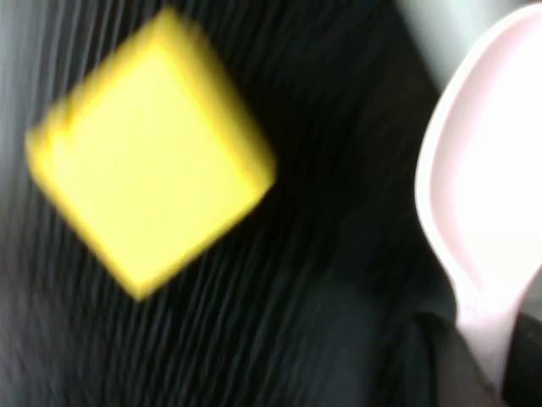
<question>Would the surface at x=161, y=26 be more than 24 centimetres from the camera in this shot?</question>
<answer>Nope.</answer>
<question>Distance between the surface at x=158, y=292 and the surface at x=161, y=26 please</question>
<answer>About 8.5 centimetres.</answer>
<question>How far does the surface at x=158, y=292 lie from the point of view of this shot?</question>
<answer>About 17.3 centimetres.</answer>
